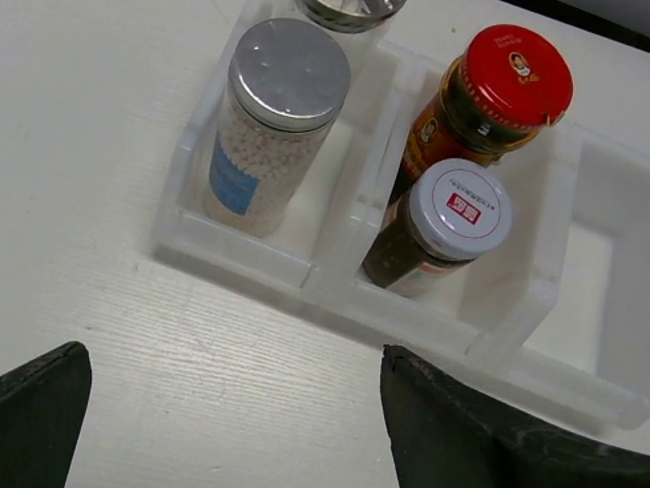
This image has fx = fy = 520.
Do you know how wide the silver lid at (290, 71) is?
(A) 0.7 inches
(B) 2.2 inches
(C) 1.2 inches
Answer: (B) 2.2 inches
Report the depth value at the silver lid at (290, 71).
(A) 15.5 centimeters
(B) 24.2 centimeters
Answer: (B) 24.2 centimeters
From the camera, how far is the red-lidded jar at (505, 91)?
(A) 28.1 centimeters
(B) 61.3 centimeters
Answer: (A) 28.1 centimeters
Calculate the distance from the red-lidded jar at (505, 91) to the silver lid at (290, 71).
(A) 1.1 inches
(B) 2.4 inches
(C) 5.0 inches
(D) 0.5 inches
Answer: (C) 5.0 inches
